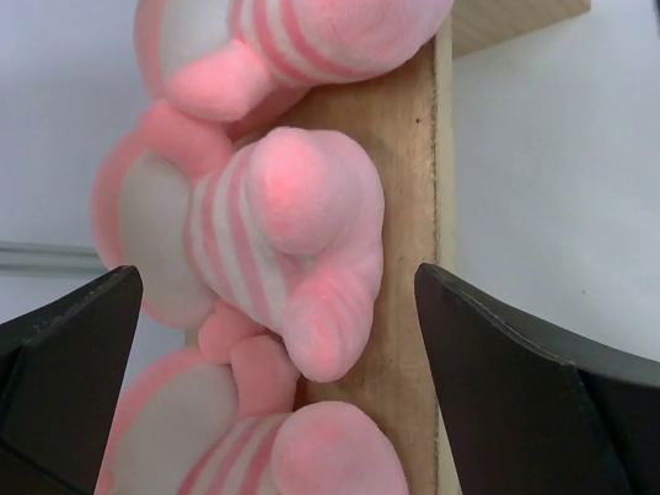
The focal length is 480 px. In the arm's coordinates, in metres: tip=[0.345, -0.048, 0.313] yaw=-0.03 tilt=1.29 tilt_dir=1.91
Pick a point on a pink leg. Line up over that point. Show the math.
Pink leg: at (333, 461)
Going straight down, the gripper lands at: (619, 308)
Error right in the picture ~ -0.003 m
Error up in the picture ~ -0.057 m
Picture right, in the arm's axes = (cos(yaw), sin(yaw)) = (cos(-0.03), sin(-0.03)) = (1.000, -0.030)
Picture up, in the arm's axes = (-sin(yaw), cos(yaw)) = (0.030, 1.000)
Move = error right * picture right + error up * picture up = -0.003 * (1.000, -0.030) + (-0.057) * (0.030, 1.000) = (-0.005, -0.057) m
Target = tip + move = (0.345, -0.048) + (-0.005, -0.057) = (0.340, -0.105) m
Length of the move = sqrt((-0.005)**2 + (-0.057)**2) = 0.057 m
Lined up before the move (within 0.02 m)? 0.057 >= 0.02, so no
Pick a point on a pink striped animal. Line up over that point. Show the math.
Pink striped animal: at (257, 237)
Going straight down, the gripper lands at: (619, 308)
Error right in the picture ~ -0.028 m
Error up in the picture ~ 0.019 m
Picture right, in the arm's axes = (cos(yaw), sin(yaw)) = (cos(-0.03), sin(-0.03)) = (1.000, -0.030)
Picture up, in the arm's axes = (-sin(yaw), cos(yaw)) = (0.030, 1.000)
Move = error right * picture right + error up * picture up = -0.028 * (1.000, -0.030) + 0.019 * (0.030, 1.000) = (-0.027, 0.020) m
Target = tip + move = (0.345, -0.048) + (-0.027, 0.020) = (0.318, -0.028) m
Length of the move = sqrt((-0.027)**2 + 0.020**2) = 0.034 m
Lined up before the move (within 0.02 m)? 0.034 >= 0.02, so no
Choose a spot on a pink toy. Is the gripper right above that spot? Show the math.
Pink toy: at (208, 436)
Going straight down, the gripper lands at: (619, 308)
Error right in the picture ~ -0.083 m
Error up in the picture ~ -0.062 m
Picture right, in the arm's axes = (cos(yaw), sin(yaw)) = (cos(-0.03), sin(-0.03)) = (1.000, -0.030)
Picture up, in the arm's axes = (-sin(yaw), cos(yaw)) = (0.030, 1.000)
Move = error right * picture right + error up * picture up = -0.083 * (1.000, -0.030) + (-0.062) * (0.030, 1.000) = (-0.085, -0.060) m
Target = tip + move = (0.345, -0.048) + (-0.085, -0.060) = (0.260, -0.108) m
Length of the move = sqrt((-0.085)**2 + (-0.060)**2) = 0.104 m
Lined up (within 0.02 m)? 0.104 >= 0.02, so no
